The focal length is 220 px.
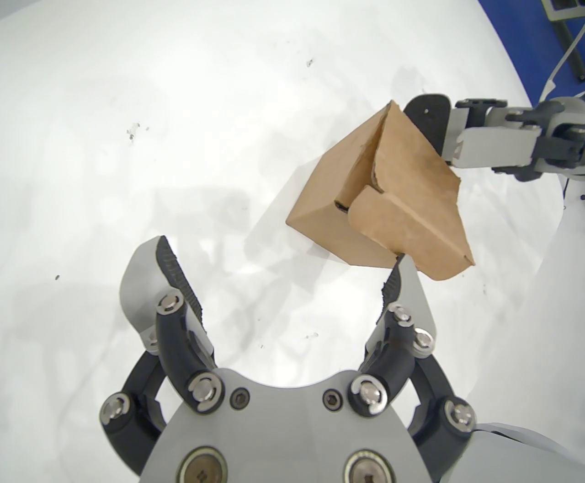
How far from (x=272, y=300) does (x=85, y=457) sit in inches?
7.01

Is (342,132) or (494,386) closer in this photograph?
(342,132)

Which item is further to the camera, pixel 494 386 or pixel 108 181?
pixel 494 386

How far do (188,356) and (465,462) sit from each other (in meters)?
0.513

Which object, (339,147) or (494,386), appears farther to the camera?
(494,386)

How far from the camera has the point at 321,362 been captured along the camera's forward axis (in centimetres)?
20.3

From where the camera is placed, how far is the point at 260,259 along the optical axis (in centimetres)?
18.6

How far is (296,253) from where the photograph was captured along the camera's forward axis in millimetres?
198

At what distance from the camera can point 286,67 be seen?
0.201 meters

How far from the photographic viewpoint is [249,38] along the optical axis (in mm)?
190

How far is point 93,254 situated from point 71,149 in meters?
0.075

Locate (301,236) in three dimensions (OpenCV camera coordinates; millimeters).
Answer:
(16, -10, 200)

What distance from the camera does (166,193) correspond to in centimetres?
16.3

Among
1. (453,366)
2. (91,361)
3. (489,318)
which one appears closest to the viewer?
(91,361)

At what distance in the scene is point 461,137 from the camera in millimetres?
114

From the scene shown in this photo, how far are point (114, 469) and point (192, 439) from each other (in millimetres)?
181

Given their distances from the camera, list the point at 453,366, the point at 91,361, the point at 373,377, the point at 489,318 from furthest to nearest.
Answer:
1. the point at 489,318
2. the point at 453,366
3. the point at 91,361
4. the point at 373,377

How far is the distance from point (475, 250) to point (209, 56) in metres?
0.380

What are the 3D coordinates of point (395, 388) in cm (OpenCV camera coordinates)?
(3.3, 4.2, 6.3)

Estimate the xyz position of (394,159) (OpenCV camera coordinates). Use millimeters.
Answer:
(63, -50, 123)

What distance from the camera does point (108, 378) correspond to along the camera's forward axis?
14.6cm

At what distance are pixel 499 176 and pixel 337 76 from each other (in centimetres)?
29.8

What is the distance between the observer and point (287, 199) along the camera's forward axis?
7.73 inches
